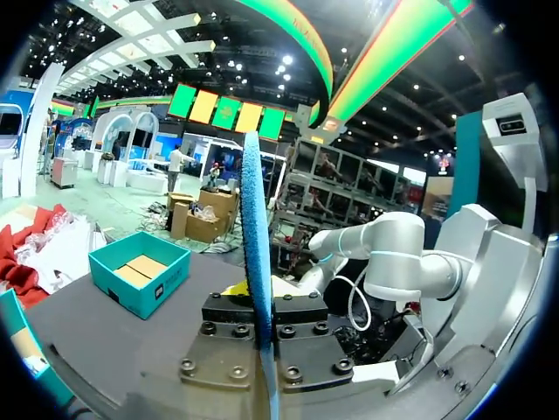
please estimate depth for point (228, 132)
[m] approximately 6.81 m
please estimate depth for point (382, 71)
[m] approximately 3.17 m
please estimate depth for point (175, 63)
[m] approximately 4.86 m
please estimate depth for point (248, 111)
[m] approximately 6.55 m
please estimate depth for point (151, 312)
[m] approximately 0.47 m
